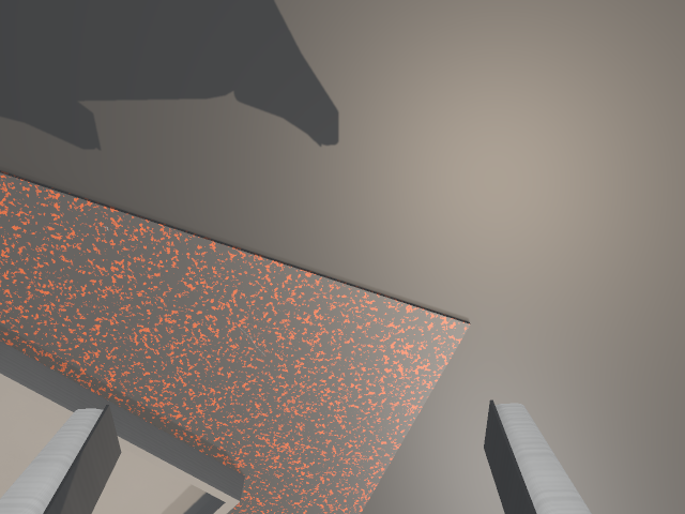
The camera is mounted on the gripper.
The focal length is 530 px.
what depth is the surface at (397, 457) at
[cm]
The depth is 29.2 cm.
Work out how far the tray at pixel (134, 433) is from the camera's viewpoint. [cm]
26.6 cm.
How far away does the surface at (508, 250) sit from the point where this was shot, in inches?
The depth is 9.3 in.
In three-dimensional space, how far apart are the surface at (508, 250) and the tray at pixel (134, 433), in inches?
Around 8.0 in, point to point.
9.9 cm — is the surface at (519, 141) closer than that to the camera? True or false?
false
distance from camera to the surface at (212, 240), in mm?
Estimated at 230 mm.
